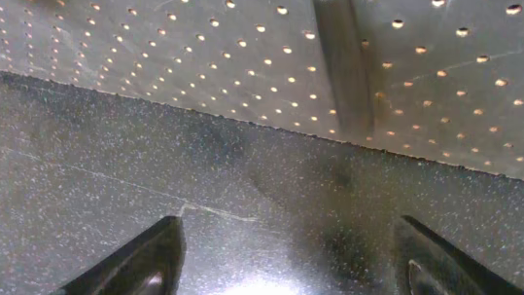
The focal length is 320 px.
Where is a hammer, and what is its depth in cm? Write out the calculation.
Position in the image: (342, 52)
Endpoints: (320, 44), (358, 37)
Span in pixels = sqrt((358 - 320)^2 + (44 - 37)^2) = 39 px
Real span: about 1.9 cm
Depth = focal length * real span / span in pixels = 320 * 1.9 / 39 = 15.6 cm
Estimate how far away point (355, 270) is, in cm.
20.6
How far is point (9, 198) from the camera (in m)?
0.267
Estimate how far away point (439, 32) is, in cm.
12.9
